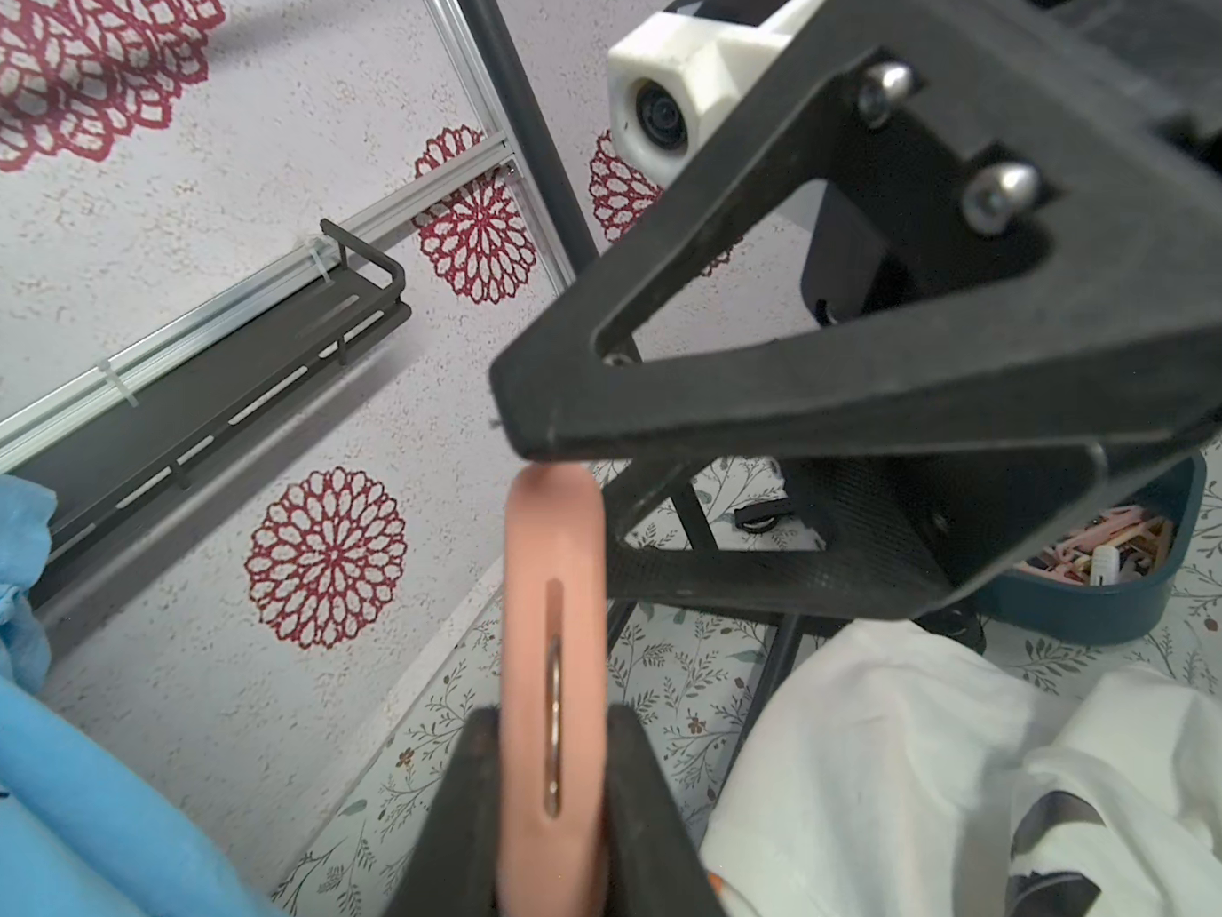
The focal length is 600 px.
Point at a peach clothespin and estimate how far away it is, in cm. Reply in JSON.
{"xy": [551, 861], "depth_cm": 6.3}
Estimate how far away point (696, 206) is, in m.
0.08
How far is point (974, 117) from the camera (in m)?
0.07
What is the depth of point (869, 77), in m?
0.08
